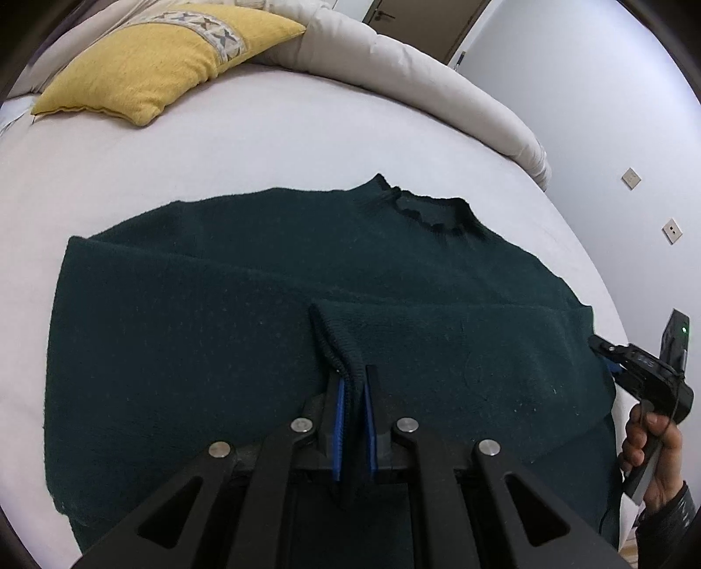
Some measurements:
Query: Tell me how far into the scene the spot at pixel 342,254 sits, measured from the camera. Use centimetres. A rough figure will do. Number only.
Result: 16
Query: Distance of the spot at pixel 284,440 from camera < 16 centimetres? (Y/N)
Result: Y
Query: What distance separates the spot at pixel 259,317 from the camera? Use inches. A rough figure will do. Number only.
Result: 5
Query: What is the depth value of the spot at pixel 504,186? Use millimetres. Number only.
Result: 400
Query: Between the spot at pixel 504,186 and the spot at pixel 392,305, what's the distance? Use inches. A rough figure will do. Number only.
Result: 16
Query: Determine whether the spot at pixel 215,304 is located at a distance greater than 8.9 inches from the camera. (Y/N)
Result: N
